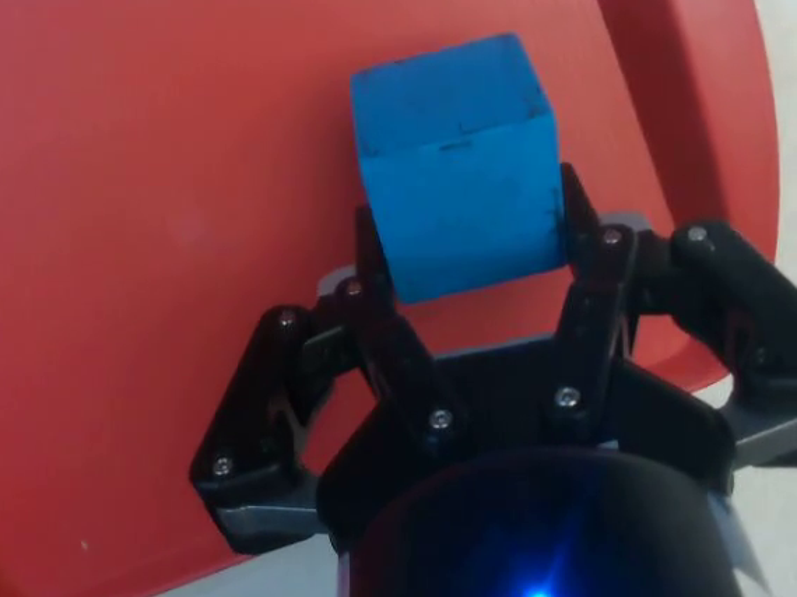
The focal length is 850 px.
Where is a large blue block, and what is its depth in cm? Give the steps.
Position in the image: (441, 236)
Edge pixels: (366, 192), (557, 144)
Span in the image = √((557 - 366)² + (192 - 144)²) = 197 px
Physical span ≈ 4.4 cm
Depth = focal length × physical span / span in the image = 850 × 4.4 / 197 = 19.0 cm
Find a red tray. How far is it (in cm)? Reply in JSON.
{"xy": [130, 179], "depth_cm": 31.3}
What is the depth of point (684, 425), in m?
0.138
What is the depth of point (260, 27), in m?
0.289
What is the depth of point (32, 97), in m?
0.302
